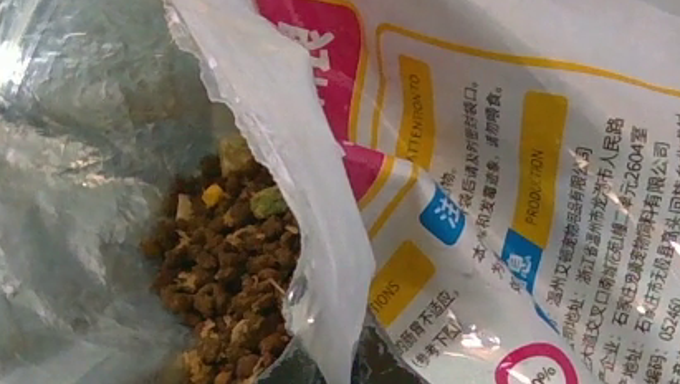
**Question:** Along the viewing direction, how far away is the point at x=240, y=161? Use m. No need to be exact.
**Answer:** About 0.27 m.

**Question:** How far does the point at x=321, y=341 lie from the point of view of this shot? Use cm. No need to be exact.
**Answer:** Somewhere near 10 cm.

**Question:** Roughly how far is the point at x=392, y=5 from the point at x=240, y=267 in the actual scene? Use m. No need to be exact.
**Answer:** About 0.13 m.

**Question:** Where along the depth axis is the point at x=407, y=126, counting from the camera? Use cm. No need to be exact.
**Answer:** Estimated at 16 cm.

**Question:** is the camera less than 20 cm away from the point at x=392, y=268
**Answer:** yes

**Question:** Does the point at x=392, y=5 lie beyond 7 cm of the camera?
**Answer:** yes

